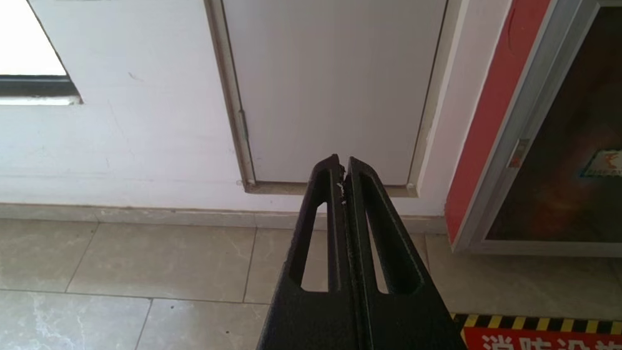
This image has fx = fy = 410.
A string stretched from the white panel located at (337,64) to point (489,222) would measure 58 centimetres.
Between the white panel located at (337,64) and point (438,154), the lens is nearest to the white panel located at (337,64).
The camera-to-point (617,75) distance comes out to 77 centimetres.
